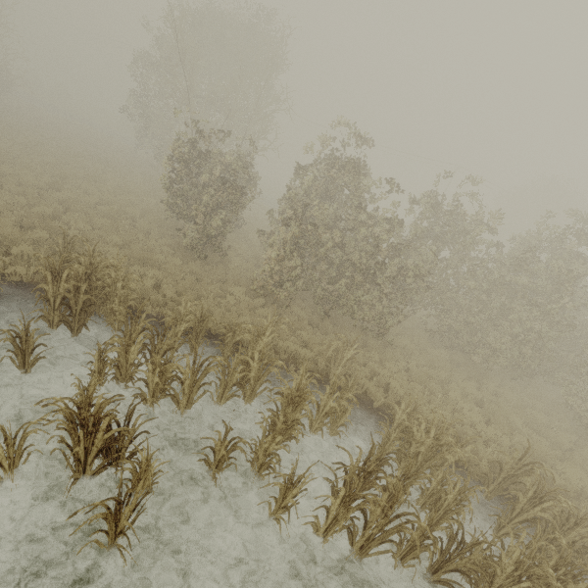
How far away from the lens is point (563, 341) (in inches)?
543

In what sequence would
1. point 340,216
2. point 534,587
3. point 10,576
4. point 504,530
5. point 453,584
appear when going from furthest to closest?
point 340,216 → point 504,530 → point 453,584 → point 534,587 → point 10,576

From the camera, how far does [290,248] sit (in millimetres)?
10368

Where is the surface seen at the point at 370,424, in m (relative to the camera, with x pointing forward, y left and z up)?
(8.29, -2.04, -3.48)

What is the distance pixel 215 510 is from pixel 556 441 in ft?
36.8

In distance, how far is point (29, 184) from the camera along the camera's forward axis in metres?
13.3

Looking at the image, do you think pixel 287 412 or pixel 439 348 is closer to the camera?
pixel 287 412

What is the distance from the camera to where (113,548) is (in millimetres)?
4247

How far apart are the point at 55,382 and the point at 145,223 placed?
9.20m

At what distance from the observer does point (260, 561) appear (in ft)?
16.0

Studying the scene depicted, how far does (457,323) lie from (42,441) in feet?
45.7

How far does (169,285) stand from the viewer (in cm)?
1040

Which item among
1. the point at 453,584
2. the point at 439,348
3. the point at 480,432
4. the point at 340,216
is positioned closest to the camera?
the point at 453,584

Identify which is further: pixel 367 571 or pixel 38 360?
pixel 38 360

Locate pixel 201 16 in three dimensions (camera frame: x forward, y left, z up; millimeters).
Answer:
(22362, 6535, 19597)

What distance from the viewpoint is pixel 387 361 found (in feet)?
37.3

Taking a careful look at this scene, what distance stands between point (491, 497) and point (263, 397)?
587 cm

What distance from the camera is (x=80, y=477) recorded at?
4.72 meters

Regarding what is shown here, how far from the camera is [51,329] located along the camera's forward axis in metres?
7.14

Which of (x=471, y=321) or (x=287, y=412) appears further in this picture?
(x=471, y=321)

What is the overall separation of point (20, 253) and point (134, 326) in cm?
469

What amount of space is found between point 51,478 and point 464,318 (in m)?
14.1

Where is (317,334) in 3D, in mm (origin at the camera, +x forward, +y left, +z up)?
(11069, -816, -1446)
